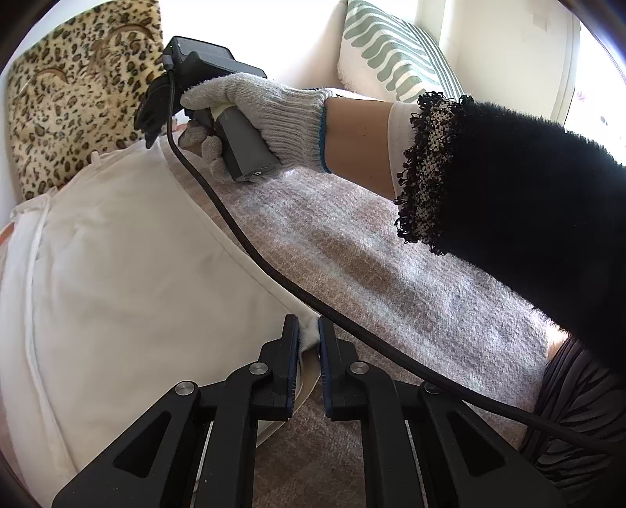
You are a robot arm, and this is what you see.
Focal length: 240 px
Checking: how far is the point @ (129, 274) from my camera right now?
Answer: approximately 139 mm
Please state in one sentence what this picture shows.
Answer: The picture shows a gripper at the edge of a cream cloth while a gloved hand holds a dark device nearby.
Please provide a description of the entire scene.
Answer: A piece of cream fabric lies on a pale, textured blanket, with the two black jaws of a gripper positioned at its edge in the foreground. An arm in a fuzzy black sleeve and a grey knitted glove holds a dark handheld device with a black cable. Leopard-print fabric and a cushion with a green wavy pattern are visible in the background.
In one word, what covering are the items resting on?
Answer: Blanket
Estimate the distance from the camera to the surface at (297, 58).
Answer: approximately 518 mm
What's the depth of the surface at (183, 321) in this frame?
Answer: approximately 124 mm
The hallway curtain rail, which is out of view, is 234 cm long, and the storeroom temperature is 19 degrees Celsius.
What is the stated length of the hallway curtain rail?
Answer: The hallway curtain rail is 234 cm long.
